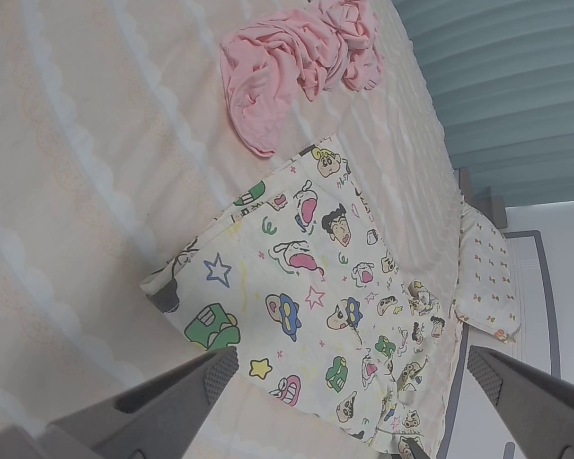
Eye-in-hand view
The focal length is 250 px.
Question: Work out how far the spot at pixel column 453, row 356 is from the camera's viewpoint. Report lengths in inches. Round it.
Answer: Depth: 29 inches.

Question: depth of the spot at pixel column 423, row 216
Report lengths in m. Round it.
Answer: Maybe 0.61 metres.

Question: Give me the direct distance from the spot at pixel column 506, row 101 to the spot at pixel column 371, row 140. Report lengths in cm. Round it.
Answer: It comes to 121 centimetres.

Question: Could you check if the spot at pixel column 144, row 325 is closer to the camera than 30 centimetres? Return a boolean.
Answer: true

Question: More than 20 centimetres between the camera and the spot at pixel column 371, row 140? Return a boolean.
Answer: true

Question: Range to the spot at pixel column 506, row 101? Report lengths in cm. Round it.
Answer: About 88 centimetres from the camera.

